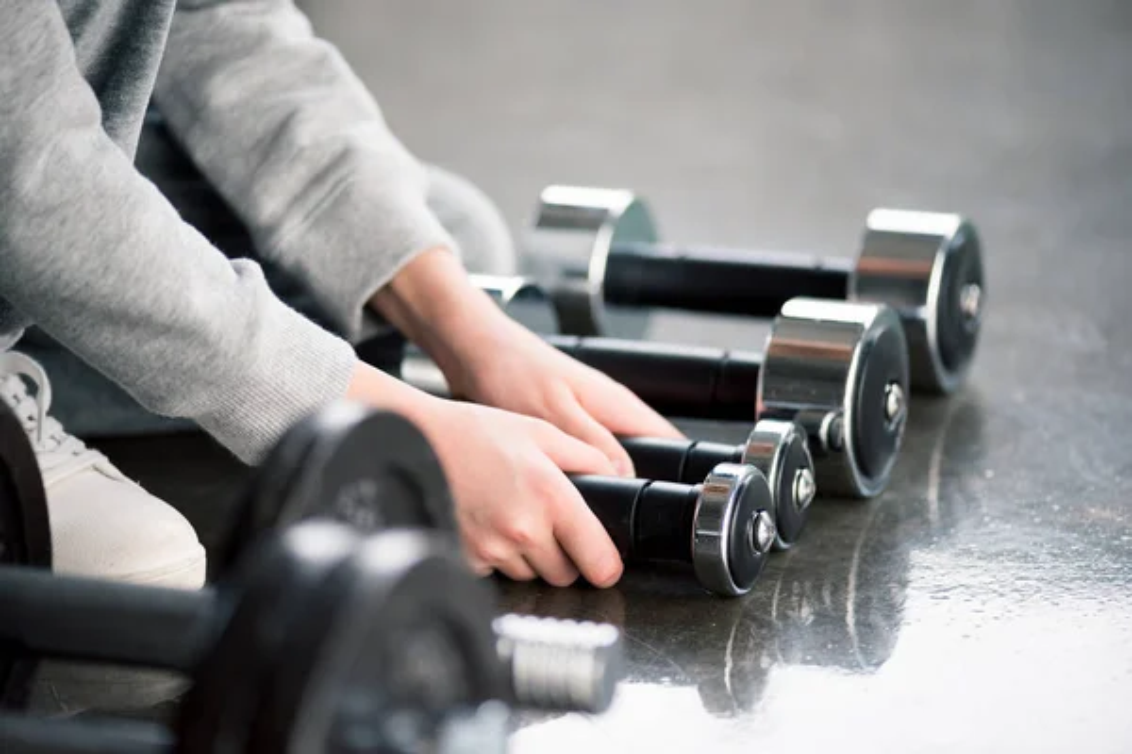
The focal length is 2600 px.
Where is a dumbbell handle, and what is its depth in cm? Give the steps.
Position in the image: (719, 278)
Endpoints: (606, 276), (848, 281)
Span in the image = √((848 − 606)² + (281 − 276)²) = 242 px
True span ≈ 14.6 cm
Distance from the camera = focal length × true span / span in the image = 2600 × 14.6 / 242 = 156.9 cm
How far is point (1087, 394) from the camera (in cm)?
152.8
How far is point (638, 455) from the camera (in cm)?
130.8
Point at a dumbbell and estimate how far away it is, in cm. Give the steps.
Position in the image: (766, 281)
Endpoints: (529, 247), (985, 300)
Span in the image = √((985 − 529)² + (300 − 247)²) = 459 px
True span ≈ 27.6 cm
Distance from the camera = focal length × true span / span in the image = 2600 × 27.6 / 459 = 156.3 cm
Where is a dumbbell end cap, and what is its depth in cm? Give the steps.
Position in the image: (840, 387)
Endpoints: (815, 298), (866, 496)
Span in the image = √((866 − 815)² + (496 − 298)²) = 204 px
True span ≈ 10.5 cm
Distance from the camera = focal length × true span / span in the image = 2600 × 10.5 / 204 = 133.8 cm
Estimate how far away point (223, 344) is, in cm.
114.5
